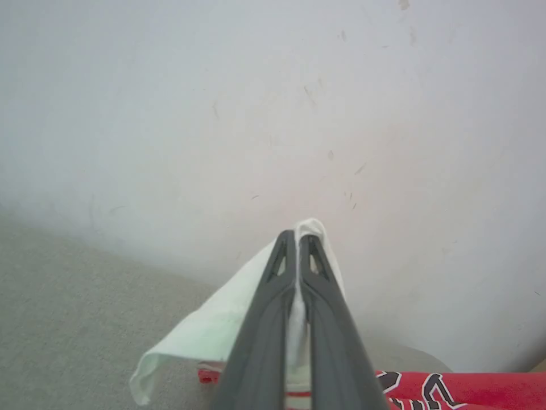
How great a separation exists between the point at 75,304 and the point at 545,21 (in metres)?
0.817

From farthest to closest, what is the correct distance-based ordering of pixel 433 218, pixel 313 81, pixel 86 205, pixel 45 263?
pixel 433 218 > pixel 86 205 > pixel 313 81 > pixel 45 263

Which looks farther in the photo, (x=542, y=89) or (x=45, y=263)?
(x=542, y=89)

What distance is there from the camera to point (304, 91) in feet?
1.449

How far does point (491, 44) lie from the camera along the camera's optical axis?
424 mm

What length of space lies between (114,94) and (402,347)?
793 mm

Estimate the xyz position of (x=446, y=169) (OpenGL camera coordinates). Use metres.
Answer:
(0.339, 0.068, -0.516)

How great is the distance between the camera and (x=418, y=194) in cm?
53.2

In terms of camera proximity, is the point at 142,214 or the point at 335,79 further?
the point at 142,214

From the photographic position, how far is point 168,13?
0.390 m

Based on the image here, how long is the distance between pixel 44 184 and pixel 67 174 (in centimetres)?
4.2

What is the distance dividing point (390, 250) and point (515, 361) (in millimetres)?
693

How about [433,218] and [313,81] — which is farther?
[433,218]

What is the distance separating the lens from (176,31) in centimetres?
39.9

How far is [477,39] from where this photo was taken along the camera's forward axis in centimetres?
41.9

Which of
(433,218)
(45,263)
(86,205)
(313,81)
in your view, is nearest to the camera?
(45,263)

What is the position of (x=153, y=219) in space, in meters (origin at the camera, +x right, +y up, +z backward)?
(-0.203, -0.025, -0.514)

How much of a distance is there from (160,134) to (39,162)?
0.617 feet

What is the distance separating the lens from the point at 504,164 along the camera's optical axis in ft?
1.708

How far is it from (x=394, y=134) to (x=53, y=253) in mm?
543

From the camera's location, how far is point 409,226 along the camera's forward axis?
0.561 m

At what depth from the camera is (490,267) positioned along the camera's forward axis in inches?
24.79

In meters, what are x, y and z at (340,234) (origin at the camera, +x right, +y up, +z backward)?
(0.134, -0.059, -0.557)
